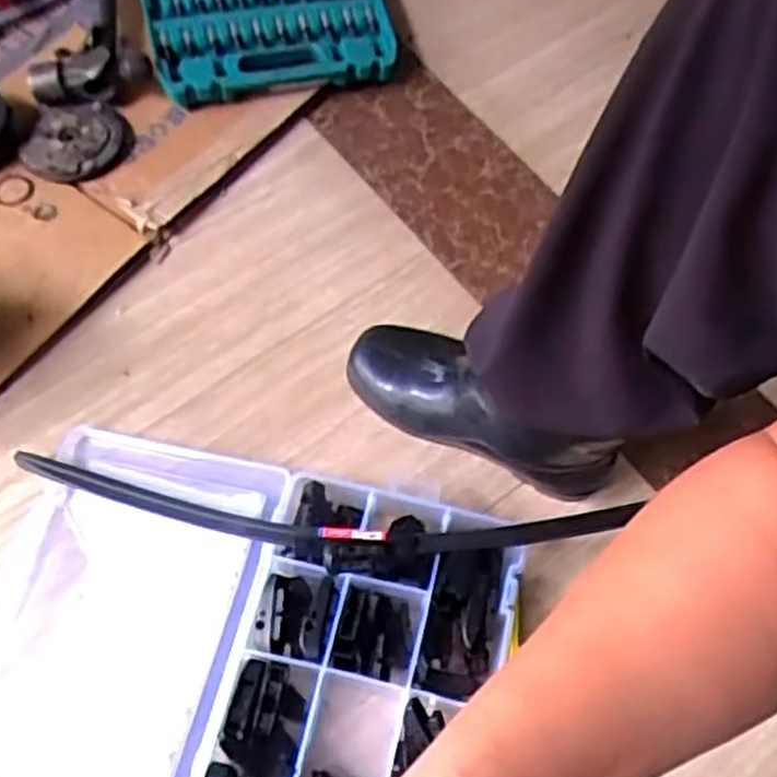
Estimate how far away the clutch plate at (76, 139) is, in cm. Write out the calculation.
Edge pixels: (20, 147), (133, 146)
Physical span ≈ 11.0 cm
Span in pixels = √((133 - 20)² + (147 - 146)²) = 113 px
Focal length ≈ 840 px
Depth = focal length · physical span / span in pixels = 840 · 11.0 / 113 = 81.8 cm
